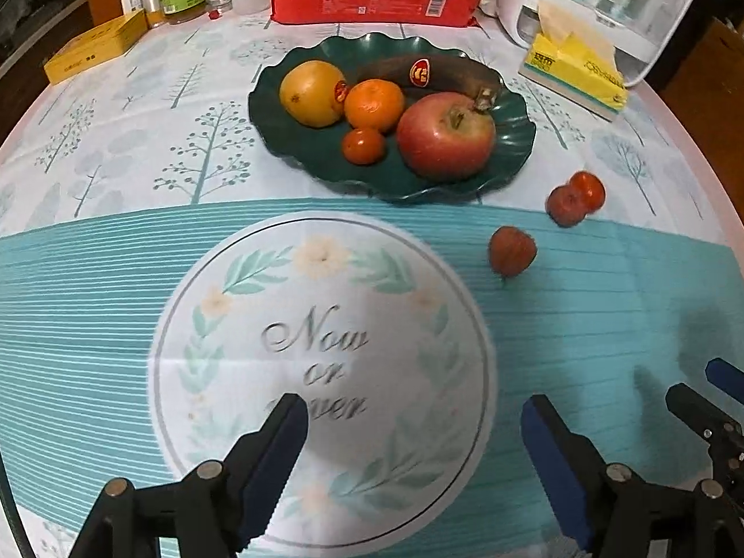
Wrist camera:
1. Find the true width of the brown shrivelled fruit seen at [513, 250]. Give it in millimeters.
29 mm
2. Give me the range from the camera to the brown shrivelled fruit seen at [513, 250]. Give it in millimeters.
Looks like 206 mm.
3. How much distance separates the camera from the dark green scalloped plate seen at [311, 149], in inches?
9.0 in or so.
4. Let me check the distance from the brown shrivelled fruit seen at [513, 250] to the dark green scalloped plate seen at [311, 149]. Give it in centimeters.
The distance is about 15.6 cm.
